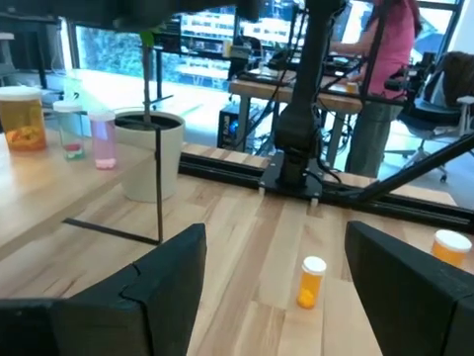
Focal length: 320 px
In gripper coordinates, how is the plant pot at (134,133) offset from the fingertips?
Left by 18.5 cm, down by 4.6 cm, forward by 39.6 cm
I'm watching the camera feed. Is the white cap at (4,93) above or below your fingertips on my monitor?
Above
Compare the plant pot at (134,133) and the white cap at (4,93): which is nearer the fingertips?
The white cap
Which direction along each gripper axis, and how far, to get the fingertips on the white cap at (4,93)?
Left by 27.0 cm, up by 2.8 cm, forward by 25.3 cm
